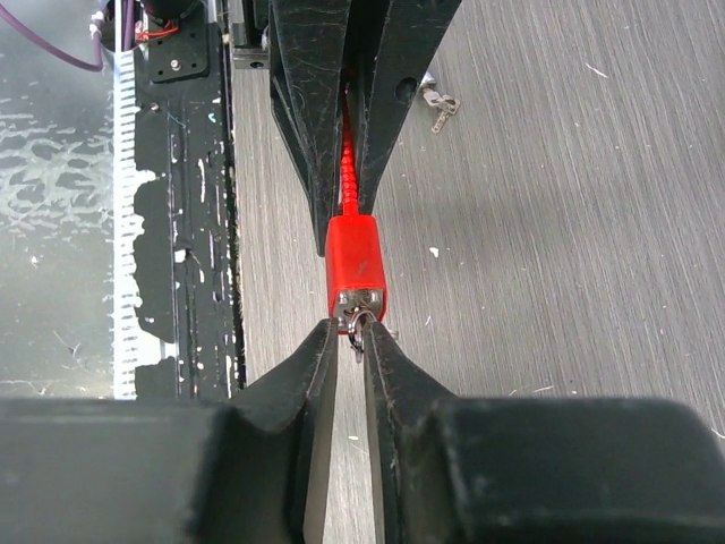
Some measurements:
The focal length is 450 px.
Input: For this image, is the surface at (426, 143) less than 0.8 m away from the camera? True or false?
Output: True.
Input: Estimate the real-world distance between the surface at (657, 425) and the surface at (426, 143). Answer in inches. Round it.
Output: They're about 17 in apart.
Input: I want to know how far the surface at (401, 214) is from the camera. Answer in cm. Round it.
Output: I'd say 43 cm.
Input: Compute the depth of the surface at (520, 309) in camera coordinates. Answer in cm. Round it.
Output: About 40 cm from the camera.
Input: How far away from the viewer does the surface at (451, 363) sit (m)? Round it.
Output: The depth is 0.40 m.
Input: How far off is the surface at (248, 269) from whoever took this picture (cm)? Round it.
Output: Looks like 44 cm.
